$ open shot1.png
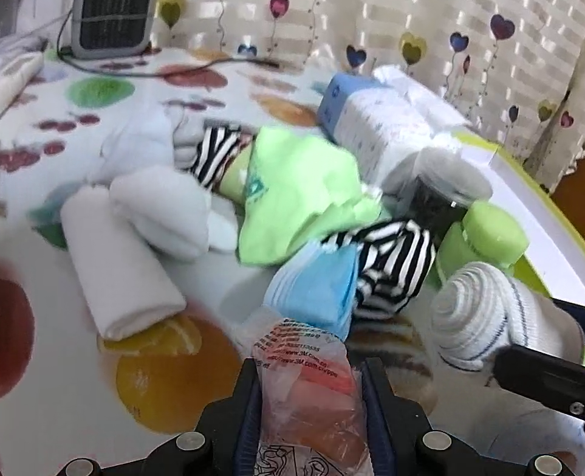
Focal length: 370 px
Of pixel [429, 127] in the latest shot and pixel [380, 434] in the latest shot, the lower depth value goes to pixel [380, 434] in the latest shot.
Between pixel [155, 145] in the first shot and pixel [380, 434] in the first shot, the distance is 217 mm.
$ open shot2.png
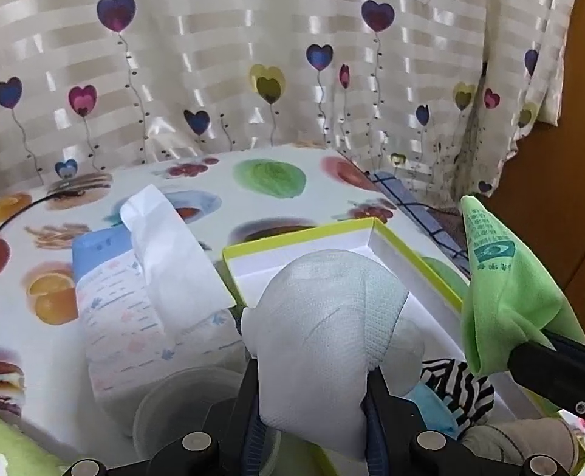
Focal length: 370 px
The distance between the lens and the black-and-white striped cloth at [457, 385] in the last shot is 200 mm.
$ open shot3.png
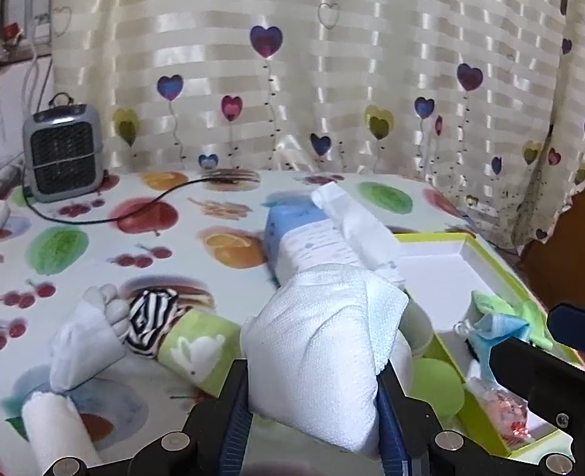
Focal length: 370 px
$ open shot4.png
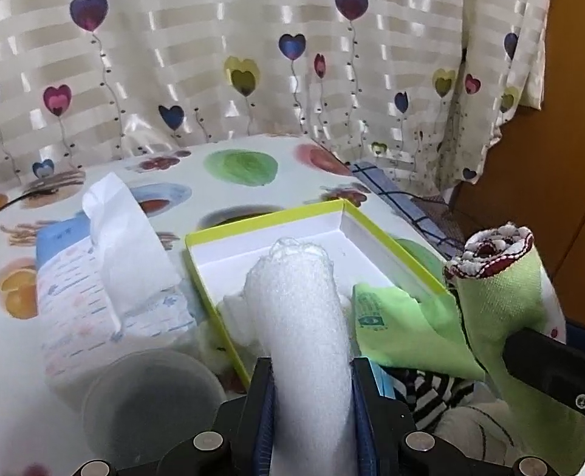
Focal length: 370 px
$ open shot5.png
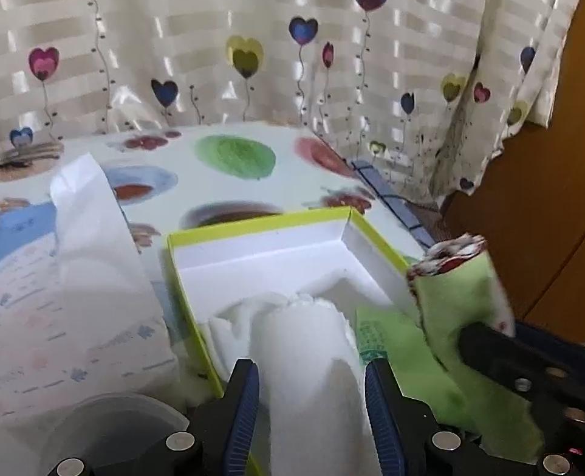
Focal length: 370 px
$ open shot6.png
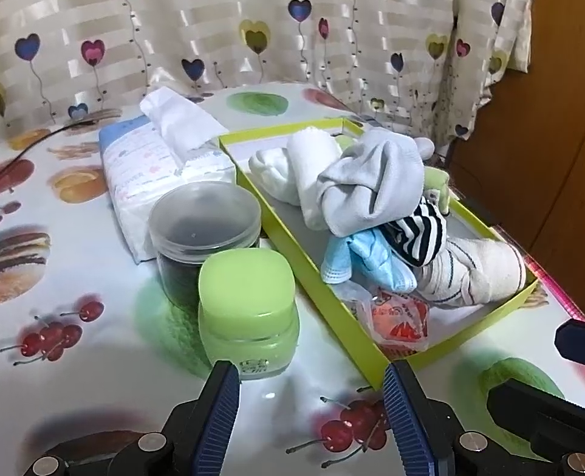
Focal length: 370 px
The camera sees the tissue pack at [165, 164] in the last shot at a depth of 245 mm.
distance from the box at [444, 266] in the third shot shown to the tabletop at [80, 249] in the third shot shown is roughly 443 mm
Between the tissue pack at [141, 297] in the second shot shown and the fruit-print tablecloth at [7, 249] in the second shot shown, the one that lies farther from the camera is the fruit-print tablecloth.
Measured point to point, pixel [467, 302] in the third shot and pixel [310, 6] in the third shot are 547 mm apart.
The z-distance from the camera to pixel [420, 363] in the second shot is 128 mm.
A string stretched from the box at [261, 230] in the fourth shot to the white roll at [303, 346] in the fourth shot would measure 216 mm.
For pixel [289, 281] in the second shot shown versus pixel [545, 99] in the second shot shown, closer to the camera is pixel [289, 281] in the second shot shown.
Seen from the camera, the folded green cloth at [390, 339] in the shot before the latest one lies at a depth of 229 mm.
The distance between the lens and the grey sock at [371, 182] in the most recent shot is 192 mm.
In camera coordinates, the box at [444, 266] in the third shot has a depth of 440 mm.
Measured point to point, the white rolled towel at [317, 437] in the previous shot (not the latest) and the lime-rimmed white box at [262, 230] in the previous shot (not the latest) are 180 mm apart.
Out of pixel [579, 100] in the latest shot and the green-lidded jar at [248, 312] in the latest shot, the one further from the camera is pixel [579, 100] in the latest shot.
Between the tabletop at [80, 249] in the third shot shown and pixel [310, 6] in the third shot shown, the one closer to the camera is the tabletop at [80, 249] in the third shot shown.
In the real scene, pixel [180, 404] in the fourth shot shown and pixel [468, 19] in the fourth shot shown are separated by 902 mm, point to point.
